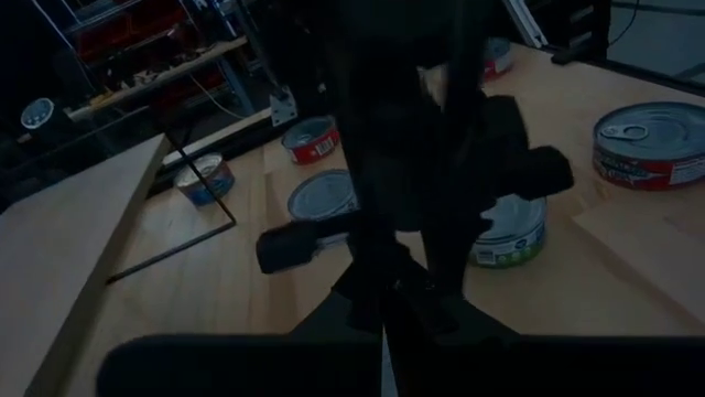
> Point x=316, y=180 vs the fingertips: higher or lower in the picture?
Higher.
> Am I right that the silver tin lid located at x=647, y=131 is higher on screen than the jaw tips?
Yes.
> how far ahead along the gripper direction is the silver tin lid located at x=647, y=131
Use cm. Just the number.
20.4
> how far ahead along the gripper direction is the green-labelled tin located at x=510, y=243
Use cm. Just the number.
14.7
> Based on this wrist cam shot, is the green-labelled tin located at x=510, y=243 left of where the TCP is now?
No.
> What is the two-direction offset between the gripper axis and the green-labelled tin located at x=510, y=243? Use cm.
right by 10.7, then down by 6.6
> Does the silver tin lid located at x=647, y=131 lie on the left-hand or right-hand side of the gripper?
right
